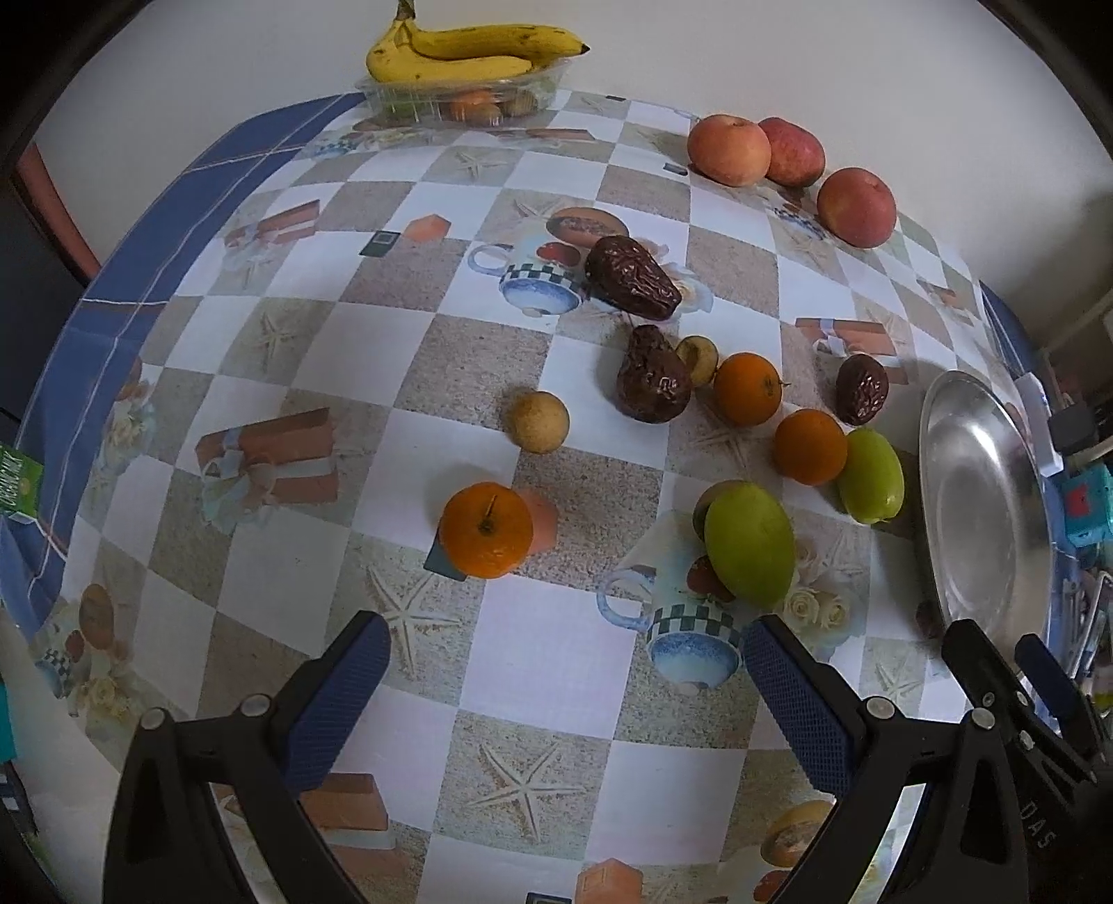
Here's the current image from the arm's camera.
1. Horizontally in the camera view, the space between the small yellow fruit at pixel (539, 416) and the green mango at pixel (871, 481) lies on which side of the small yellow fruit at pixel (539, 416), right or left?
[A] right
[B] left
A
2. If the image were rotated 90 degrees clockwise, would the small yellow fruit at pixel (539, 416) be below or above the green mango?
[A] above
[B] below
A
3. Which direction of camera yaw, right or left, would take the orange at pixel (809, 441) farther from the middle of the image?
[A] right
[B] left
B
4. Which half of the frame is the worse place to drop a tool that must not touch the orange at pixel (809, 441), right or left?
[A] right
[B] left
A
